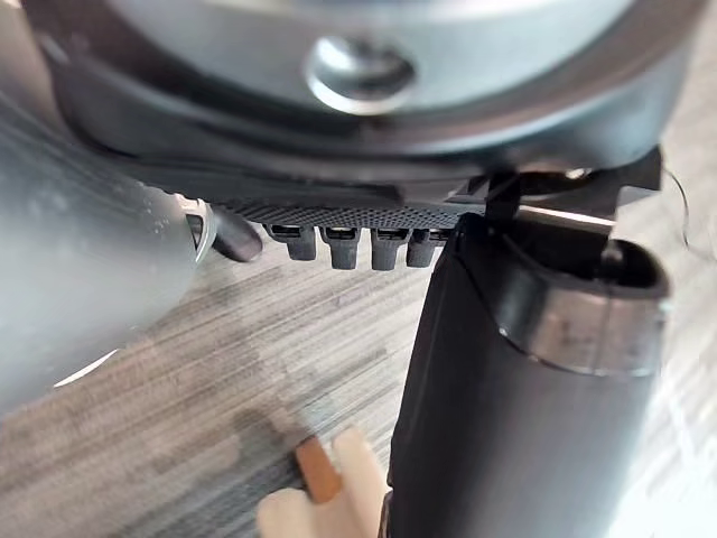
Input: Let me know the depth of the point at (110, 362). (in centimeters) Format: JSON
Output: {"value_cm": 50.0}
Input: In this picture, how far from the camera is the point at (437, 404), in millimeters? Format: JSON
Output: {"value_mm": 60}
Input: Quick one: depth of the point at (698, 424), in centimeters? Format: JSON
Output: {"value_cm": 108.3}
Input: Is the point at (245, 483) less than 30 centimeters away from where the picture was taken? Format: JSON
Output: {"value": false}
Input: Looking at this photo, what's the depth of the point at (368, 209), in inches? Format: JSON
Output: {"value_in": 3.1}
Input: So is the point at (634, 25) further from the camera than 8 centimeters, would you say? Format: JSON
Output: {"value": false}
